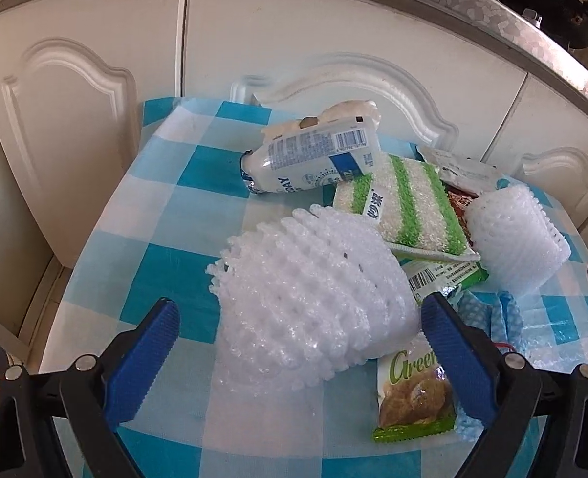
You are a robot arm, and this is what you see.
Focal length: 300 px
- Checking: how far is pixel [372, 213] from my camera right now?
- 16.8 cm.
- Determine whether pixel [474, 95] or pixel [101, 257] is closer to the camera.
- Pixel [101, 257].
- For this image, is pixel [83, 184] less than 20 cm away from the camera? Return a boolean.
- False
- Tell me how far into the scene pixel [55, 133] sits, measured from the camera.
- 32.9 cm.
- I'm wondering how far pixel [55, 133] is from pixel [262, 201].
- 38.2 cm.
